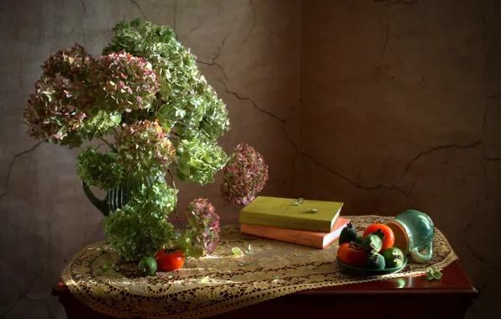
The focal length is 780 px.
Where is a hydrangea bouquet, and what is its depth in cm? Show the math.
Pixel: (144, 136)
Edge pixels: (76, 45), (218, 238)
Size in the image = √((218 - 76)² + (238 - 45)²) = 240 px
True size ≈ 46.3 cm
Distance = focal length · true size / size in the image = 780 · 46.3 / 240 = 150.5 cm
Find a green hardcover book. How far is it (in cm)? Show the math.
Pixel: (292, 213)
Edge pixels: (240, 211), (338, 215)
Size in the image = √((338 - 240)² + (215 - 211)²) = 98 px
True size ≈ 20.6 cm
Distance = focal length · true size / size in the image = 780 · 20.6 / 98 = 164.0 cm
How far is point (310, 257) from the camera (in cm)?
153.8
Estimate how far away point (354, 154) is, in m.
2.112
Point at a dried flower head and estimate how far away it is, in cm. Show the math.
Pixel: (66, 101)
Edge pixels: (64, 49), (69, 146)
Size in the image = √((69 - 64)² + (146 - 49)²) = 97 px
True size ≈ 17.7 cm
Distance = focal length · true size / size in the image = 780 · 17.7 / 97 = 142.3 cm
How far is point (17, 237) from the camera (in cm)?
203.5
